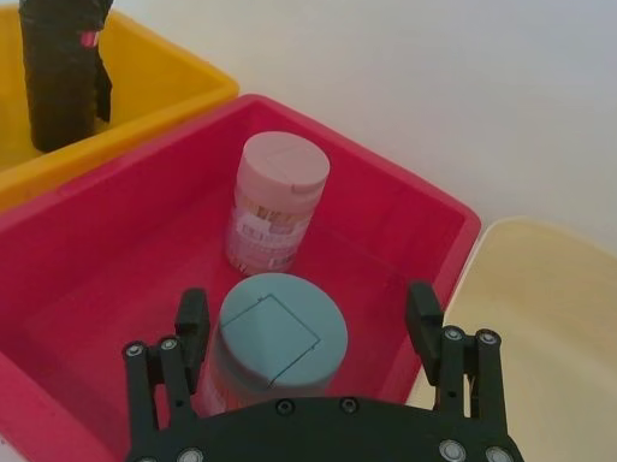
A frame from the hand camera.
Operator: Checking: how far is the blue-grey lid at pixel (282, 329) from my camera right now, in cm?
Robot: approx. 17.4 cm
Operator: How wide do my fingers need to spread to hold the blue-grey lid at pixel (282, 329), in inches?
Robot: approx. 1.9 in
